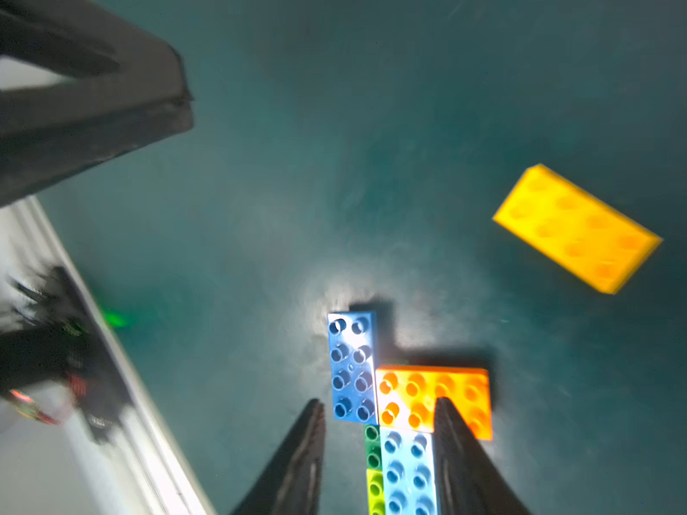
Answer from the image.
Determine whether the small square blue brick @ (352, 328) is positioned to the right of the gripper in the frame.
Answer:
Nope.
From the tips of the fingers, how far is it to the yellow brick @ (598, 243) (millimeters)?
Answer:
141 mm.
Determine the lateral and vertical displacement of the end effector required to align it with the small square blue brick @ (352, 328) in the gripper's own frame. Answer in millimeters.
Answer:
Left by 10 mm, down by 36 mm.
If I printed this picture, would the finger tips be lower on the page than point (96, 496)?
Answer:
Nope.
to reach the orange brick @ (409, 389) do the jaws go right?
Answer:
Yep.
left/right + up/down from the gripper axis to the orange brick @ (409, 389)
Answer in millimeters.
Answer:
Right by 25 mm, down by 56 mm.
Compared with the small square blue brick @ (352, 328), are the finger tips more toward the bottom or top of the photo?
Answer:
Bottom.
